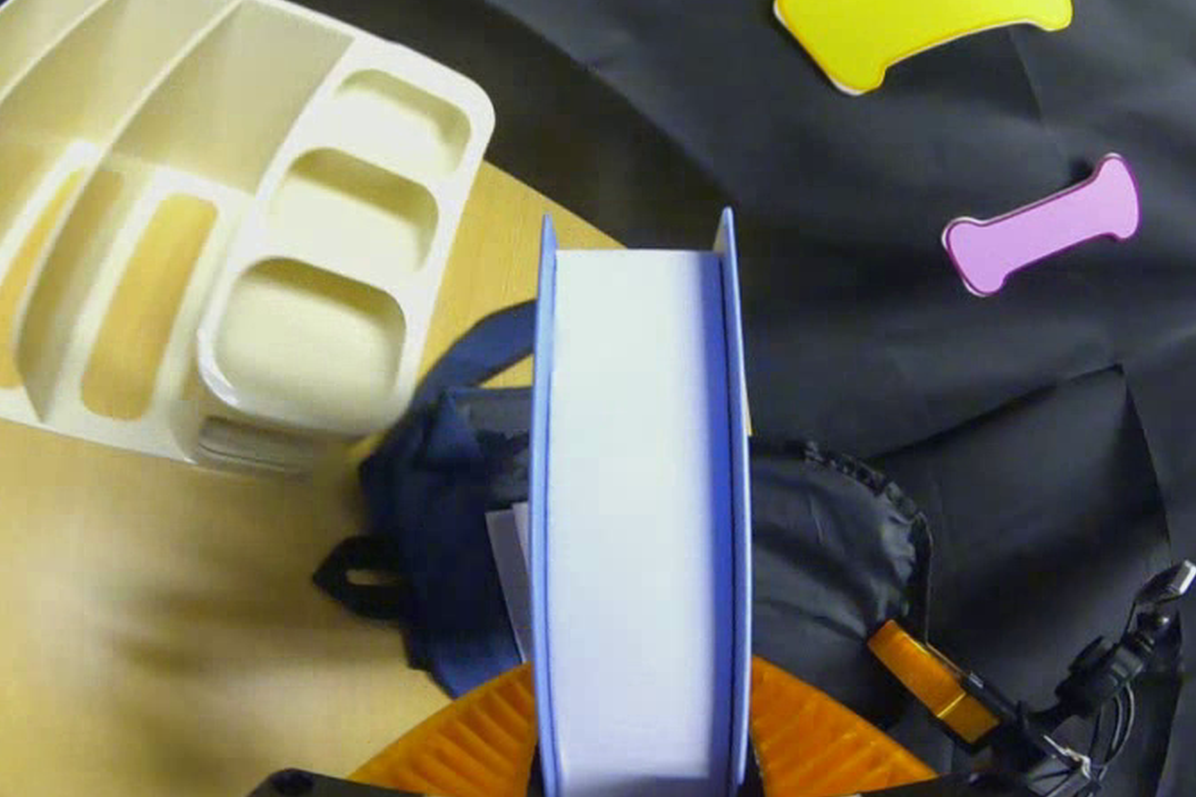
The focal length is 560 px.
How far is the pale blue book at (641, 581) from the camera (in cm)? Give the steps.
Real span ~ 4.3 cm
Edge pixels: (528, 583), (750, 580)
Apparent span = sqrt((750 - 528)**2 + (583 - 580)**2) = 222 px
Depth = focal length * real span / apparent span = 560 * 4.3 / 222 = 10.8 cm
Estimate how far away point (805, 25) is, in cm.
33.8
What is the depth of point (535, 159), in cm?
50.6
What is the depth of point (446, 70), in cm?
24.6
